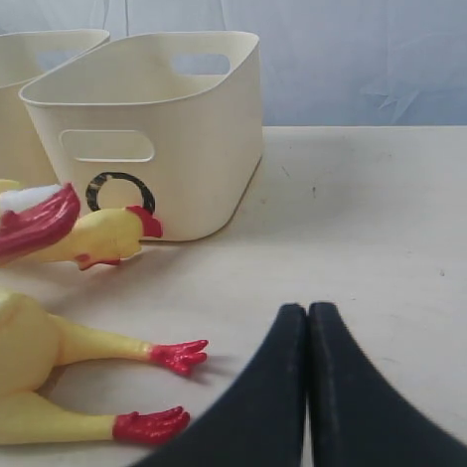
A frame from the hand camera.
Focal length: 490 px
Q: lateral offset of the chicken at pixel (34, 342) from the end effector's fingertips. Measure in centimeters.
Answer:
left by 16.8 centimeters
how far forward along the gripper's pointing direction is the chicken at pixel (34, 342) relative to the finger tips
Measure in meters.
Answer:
0.160 meters
